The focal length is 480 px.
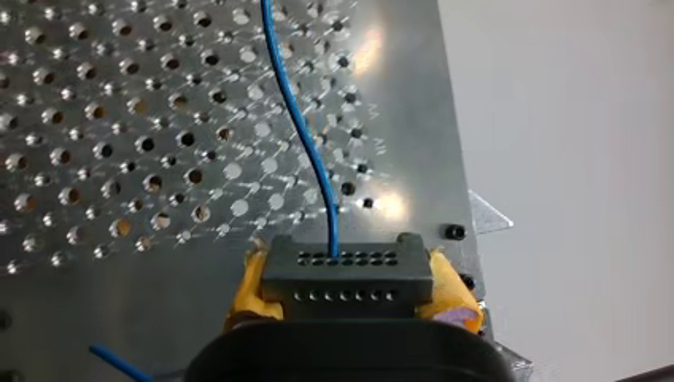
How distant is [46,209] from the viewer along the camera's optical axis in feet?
0.774

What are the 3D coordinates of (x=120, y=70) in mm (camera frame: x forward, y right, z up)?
(242, -110, 67)

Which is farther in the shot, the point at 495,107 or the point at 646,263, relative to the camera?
the point at 646,263

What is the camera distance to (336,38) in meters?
0.265

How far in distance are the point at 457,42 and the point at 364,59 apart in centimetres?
8.6

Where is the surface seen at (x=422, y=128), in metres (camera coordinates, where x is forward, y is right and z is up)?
(0.275, 0.048, 0.044)

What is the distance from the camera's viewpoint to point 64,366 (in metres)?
0.238

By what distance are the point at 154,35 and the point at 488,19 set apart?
211mm

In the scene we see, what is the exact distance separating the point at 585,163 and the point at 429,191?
0.139m

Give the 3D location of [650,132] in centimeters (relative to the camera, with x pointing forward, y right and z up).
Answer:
(35.0, 22.8, 5.2)

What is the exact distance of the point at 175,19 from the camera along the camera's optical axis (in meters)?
0.247

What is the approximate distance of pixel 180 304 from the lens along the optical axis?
24.9 centimetres

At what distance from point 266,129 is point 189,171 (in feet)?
0.149

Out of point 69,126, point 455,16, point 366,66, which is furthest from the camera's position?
point 455,16

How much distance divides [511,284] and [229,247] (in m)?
0.196

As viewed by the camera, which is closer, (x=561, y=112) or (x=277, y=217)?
(x=277, y=217)

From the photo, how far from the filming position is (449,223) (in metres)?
0.279

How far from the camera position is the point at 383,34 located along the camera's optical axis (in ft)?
0.887

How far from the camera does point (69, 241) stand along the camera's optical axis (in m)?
0.238

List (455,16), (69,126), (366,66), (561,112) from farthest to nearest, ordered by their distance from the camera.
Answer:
(561,112), (455,16), (366,66), (69,126)

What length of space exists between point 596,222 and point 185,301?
282mm

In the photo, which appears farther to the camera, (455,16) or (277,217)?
(455,16)

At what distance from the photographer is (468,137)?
325 millimetres
